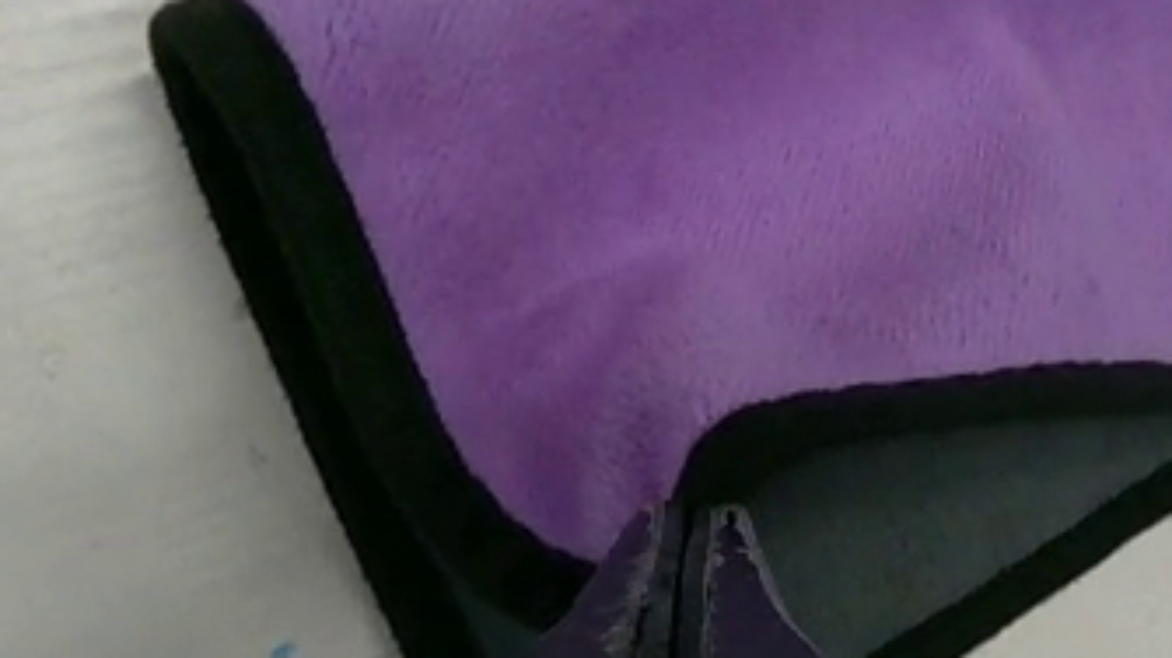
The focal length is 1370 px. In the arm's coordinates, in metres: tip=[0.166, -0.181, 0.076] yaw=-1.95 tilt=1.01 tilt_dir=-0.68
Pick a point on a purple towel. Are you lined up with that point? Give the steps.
Purple towel: pixel (977, 148)
Going straight down, the gripper lands at: (559, 508)
Error right in the image: about 0.075 m
Error up in the image: about 0.060 m
Image right, in the arm's axes = (cos(yaw), sin(yaw)) = (cos(-1.95), sin(-1.95)) = (-0.370, -0.929)
Image up, in the arm's axes = (-sin(yaw), cos(yaw)) = (0.929, -0.370)
Move = error right * image right + error up * image up = 0.075 * (-0.370, -0.929) + 0.060 * (0.929, -0.370) = (0.028, -0.092) m
Target = tip + move = (0.166, -0.181) + (0.028, -0.092) = (0.194, -0.273) m
Distance to move = sqrt(0.028^2 + (-0.092)^2) = 0.096 m
Lined up (within 0.02 m)? 0.096 >= 0.02, so no
